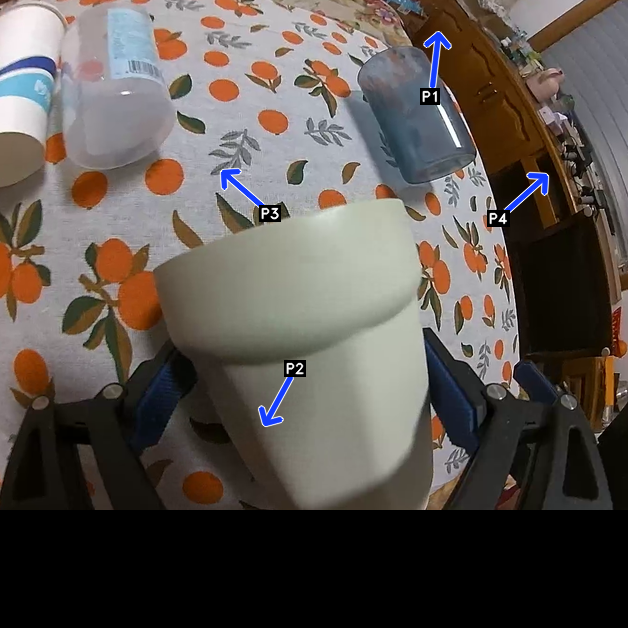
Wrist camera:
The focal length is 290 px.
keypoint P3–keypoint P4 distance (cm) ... 135.2
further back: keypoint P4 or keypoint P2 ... keypoint P4
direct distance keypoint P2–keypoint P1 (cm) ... 195.6
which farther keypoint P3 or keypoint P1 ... keypoint P1
